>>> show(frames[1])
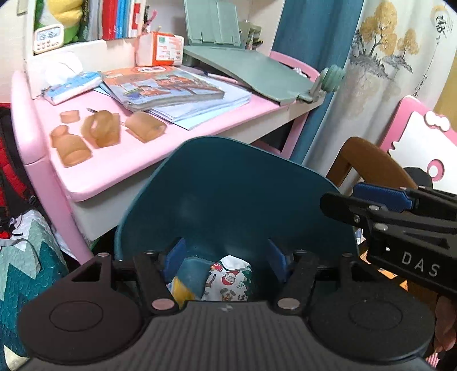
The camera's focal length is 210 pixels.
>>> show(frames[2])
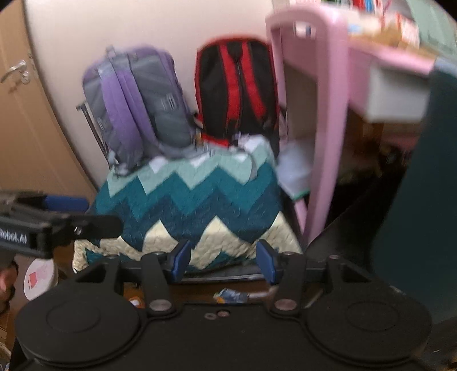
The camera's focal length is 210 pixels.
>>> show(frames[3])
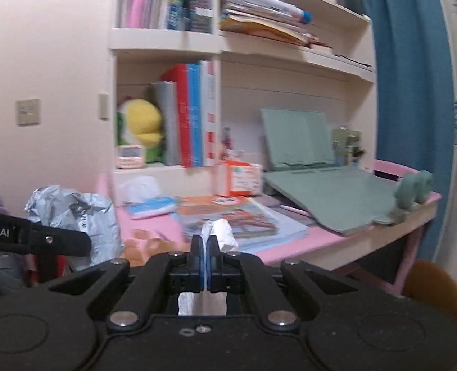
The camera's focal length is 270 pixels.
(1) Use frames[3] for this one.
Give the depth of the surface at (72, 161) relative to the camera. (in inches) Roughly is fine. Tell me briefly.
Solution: Close to 30 in.
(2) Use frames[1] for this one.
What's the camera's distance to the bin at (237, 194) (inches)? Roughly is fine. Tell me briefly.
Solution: Estimated at 13 in.
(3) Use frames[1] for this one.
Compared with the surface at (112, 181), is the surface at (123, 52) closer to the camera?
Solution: no
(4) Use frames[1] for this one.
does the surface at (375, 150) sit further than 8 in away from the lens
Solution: yes
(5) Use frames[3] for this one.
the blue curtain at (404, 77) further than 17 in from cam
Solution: yes
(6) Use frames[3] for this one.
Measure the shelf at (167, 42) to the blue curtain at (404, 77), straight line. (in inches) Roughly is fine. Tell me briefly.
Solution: The distance is about 38 in.
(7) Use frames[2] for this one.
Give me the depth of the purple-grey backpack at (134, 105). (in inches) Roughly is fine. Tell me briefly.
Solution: I'd say 21 in.
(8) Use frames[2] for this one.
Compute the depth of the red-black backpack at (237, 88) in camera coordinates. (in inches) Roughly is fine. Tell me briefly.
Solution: It's roughly 24 in from the lens.
